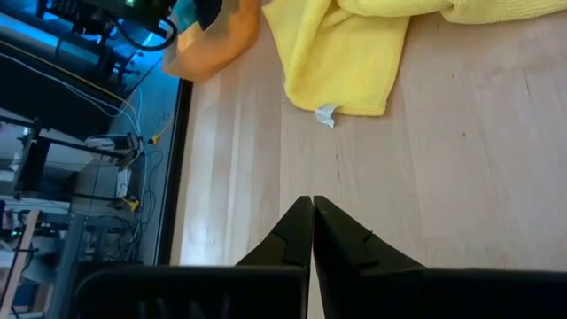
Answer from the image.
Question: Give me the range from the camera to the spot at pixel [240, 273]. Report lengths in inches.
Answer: approximately 1.4 inches

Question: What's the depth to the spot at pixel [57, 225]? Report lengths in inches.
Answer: approximately 99.4 inches

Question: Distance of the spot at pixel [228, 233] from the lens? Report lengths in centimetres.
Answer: approximately 35.8 centimetres

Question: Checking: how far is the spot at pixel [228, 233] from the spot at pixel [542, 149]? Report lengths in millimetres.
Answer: approximately 309 millimetres

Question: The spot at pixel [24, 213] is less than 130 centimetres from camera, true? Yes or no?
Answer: no

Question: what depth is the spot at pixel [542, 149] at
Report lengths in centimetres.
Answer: approximately 16.3 centimetres

